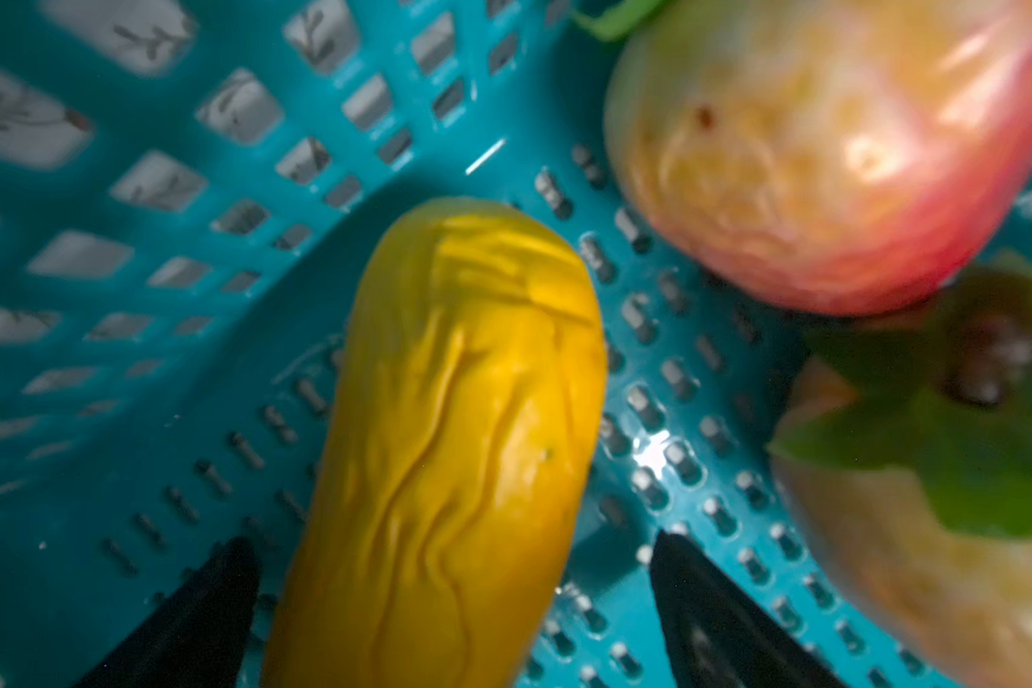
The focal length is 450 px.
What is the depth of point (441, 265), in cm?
6.4
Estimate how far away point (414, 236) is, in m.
0.067
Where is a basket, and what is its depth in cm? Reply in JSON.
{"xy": [57, 444], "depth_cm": 8.2}
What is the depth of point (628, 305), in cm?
9.4
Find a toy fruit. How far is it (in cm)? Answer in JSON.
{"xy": [430, 558], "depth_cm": 5.9}
